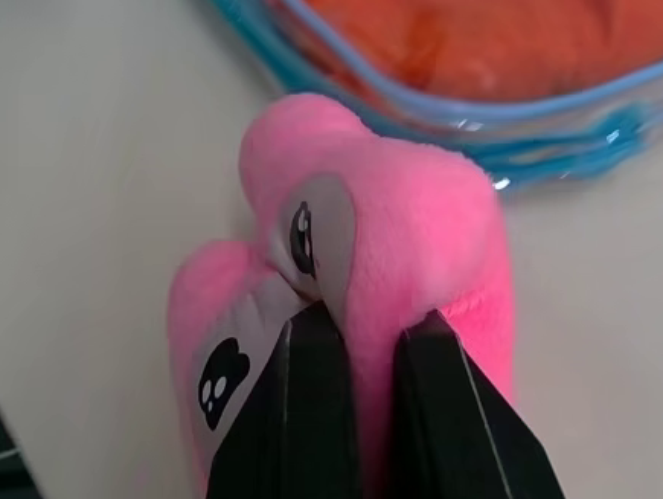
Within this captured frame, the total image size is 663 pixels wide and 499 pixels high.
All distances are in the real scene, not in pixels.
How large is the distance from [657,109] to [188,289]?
151 millimetres

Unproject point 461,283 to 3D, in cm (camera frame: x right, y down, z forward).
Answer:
(1.7, 0.5, 8.1)

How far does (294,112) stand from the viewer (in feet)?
0.433

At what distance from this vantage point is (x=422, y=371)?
66 mm

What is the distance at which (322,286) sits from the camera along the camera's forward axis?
81 mm

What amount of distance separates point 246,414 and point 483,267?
41mm

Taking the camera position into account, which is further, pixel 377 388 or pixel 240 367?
pixel 240 367

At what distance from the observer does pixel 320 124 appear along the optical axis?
0.415 feet

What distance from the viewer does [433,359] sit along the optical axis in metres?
0.068

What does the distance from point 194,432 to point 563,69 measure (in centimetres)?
15.1

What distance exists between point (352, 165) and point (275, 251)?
0.033 m

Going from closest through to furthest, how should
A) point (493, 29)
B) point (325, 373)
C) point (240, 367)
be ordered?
1. point (325, 373)
2. point (240, 367)
3. point (493, 29)

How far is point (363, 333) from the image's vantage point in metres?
0.072

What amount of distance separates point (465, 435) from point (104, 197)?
164mm

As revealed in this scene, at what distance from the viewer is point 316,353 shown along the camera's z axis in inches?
2.68

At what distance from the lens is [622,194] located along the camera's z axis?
176mm

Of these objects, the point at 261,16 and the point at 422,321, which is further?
the point at 261,16

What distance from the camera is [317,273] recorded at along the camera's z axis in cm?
8.4

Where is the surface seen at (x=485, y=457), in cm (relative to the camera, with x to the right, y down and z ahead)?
(1.6, 2.1, 6.1)

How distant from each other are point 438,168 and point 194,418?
0.063 m

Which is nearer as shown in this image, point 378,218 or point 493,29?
point 378,218

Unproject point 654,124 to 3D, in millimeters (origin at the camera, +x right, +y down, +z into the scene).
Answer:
(98, -38, 183)

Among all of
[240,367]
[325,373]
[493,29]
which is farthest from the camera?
[493,29]
